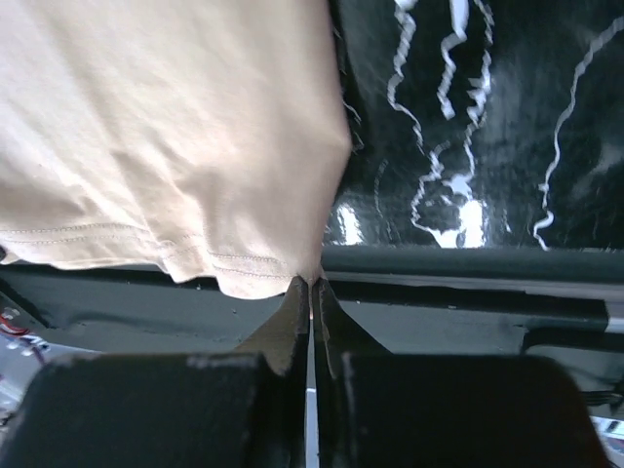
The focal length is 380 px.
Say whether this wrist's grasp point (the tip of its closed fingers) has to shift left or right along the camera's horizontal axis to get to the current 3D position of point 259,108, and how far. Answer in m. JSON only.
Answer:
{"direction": "left", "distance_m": 0.019}

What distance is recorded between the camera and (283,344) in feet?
0.28

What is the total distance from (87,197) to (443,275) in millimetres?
188

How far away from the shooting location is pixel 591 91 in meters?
0.11

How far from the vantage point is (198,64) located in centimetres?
13.5

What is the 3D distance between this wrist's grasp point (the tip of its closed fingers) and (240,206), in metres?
0.05

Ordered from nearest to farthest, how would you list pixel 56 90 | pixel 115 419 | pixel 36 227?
pixel 115 419, pixel 56 90, pixel 36 227

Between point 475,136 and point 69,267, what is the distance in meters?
0.23

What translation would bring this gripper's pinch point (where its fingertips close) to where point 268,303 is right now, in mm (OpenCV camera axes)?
(-28, 22, 91)

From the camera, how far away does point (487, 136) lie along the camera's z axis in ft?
0.42

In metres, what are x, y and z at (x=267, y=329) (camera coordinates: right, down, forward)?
(-0.012, 0.023, 0.096)

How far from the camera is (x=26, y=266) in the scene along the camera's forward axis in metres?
0.31

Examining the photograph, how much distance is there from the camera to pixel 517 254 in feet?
0.53

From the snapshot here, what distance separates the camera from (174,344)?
0.33 m

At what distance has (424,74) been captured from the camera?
12.1cm

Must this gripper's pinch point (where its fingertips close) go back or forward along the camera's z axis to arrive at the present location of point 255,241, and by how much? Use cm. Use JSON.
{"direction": "forward", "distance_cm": 2.3}

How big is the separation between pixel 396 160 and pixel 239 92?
0.06m

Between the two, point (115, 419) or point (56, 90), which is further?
point (56, 90)

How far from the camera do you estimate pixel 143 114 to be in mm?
157

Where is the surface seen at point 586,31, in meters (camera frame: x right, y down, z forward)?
(0.073, -0.056, 0.102)

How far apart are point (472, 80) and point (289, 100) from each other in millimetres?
60

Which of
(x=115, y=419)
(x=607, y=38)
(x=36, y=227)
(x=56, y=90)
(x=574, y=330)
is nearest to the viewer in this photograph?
(x=115, y=419)

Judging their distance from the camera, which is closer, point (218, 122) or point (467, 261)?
point (218, 122)

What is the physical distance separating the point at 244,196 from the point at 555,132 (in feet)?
0.39

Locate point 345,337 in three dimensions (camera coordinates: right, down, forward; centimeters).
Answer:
(0.7, 2.3, 8.9)

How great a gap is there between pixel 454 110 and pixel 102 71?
133 mm

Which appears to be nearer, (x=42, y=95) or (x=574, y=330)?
(x=42, y=95)
